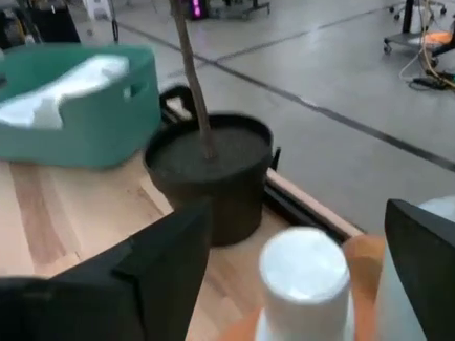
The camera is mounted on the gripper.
<question>Give me the side offset to the black pot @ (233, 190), measured from the fingertips. Use cm.</question>
<answer>4.0cm left</answer>
<question>How deep is the black pot relative to the fingertips, in the gripper's pointing direction? Use cm.</question>
<answer>About 16.3cm</answer>
